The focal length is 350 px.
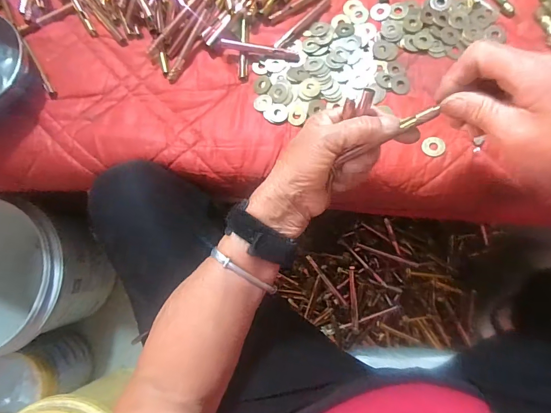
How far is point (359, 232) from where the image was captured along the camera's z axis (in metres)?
0.63

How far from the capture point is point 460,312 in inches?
27.84

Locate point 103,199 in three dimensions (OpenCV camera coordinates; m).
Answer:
(-0.167, -0.007, 0.332)

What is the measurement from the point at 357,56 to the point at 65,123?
34.4 centimetres

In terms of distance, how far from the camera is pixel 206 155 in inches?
15.23

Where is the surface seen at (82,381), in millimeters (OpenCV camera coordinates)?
(-430, 388, 768)

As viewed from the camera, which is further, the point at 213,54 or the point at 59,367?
the point at 59,367

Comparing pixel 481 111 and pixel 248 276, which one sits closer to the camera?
pixel 481 111

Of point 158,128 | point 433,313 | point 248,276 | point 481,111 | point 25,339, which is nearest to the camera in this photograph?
point 481,111

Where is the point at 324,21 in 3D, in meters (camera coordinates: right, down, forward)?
(0.056, -0.217, 0.411)

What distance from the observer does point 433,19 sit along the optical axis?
1.308 ft

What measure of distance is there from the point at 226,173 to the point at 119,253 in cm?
14.0

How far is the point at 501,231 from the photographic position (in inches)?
30.05

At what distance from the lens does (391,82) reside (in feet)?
1.28

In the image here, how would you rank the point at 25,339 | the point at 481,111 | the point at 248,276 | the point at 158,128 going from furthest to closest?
1. the point at 25,339
2. the point at 158,128
3. the point at 248,276
4. the point at 481,111

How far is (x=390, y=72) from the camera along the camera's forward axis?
1.285 ft

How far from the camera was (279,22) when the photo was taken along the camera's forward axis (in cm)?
40.9

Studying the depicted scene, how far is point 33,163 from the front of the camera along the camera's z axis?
409mm

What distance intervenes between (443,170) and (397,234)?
252 millimetres

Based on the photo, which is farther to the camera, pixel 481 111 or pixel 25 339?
pixel 25 339

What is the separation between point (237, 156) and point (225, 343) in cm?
19.0

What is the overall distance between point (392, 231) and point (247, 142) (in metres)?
0.33

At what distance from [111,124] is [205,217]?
0.16 meters
